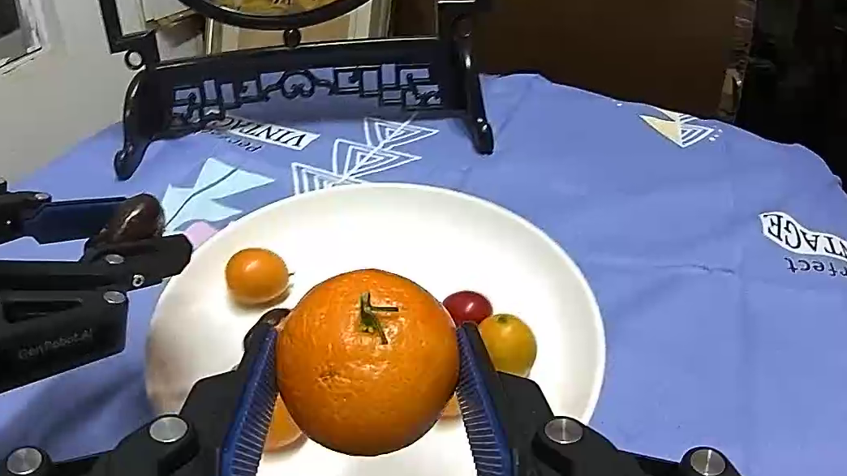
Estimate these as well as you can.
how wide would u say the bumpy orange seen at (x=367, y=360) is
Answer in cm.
4.0

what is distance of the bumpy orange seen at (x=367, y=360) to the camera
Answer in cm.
9.8

